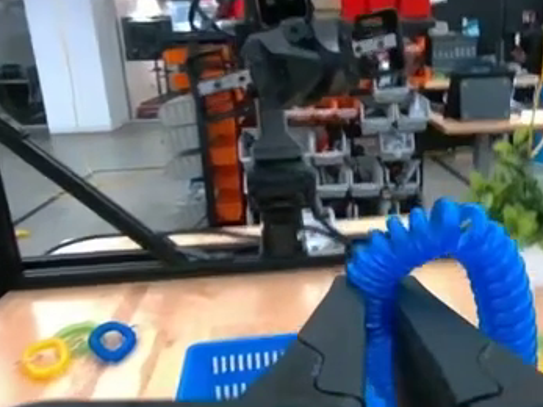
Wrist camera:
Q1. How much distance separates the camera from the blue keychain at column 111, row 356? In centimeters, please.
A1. It's 48.3 cm away.

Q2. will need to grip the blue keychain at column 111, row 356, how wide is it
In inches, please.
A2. I'd say 1.6 in.

